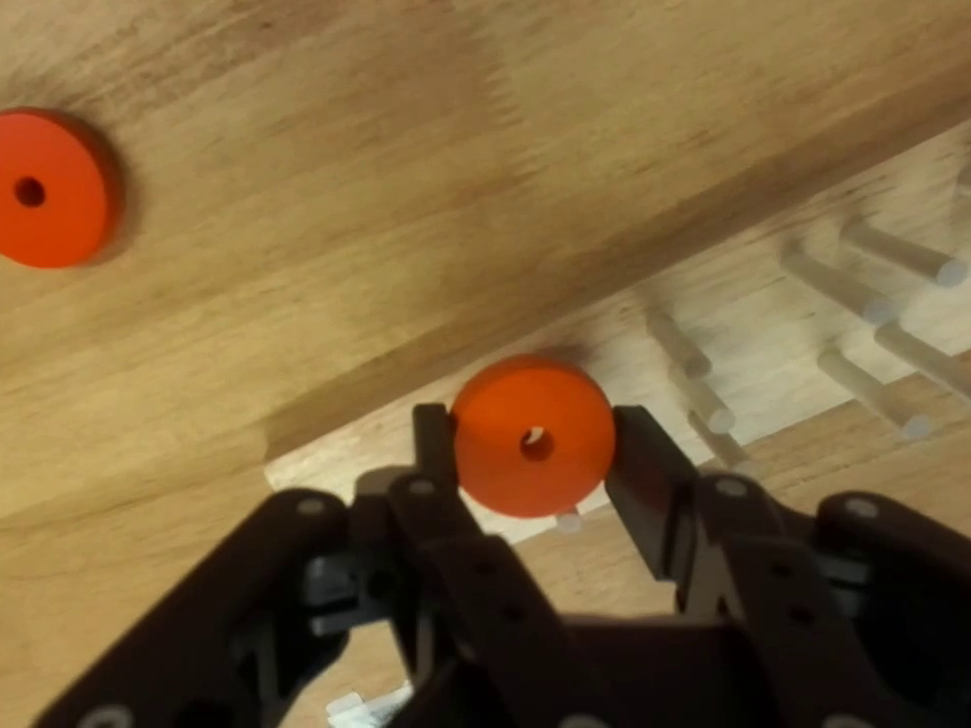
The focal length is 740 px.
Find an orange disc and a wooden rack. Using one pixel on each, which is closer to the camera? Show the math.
Orange disc: pixel (529, 474), depth ≈ 16.4 cm
Wooden rack: pixel (351, 444), depth ≈ 19.5 cm
Depths: 16.4 < 19.5
Closer to the camera: orange disc
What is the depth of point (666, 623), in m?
0.097
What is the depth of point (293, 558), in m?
0.106
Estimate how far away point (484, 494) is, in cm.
16.5
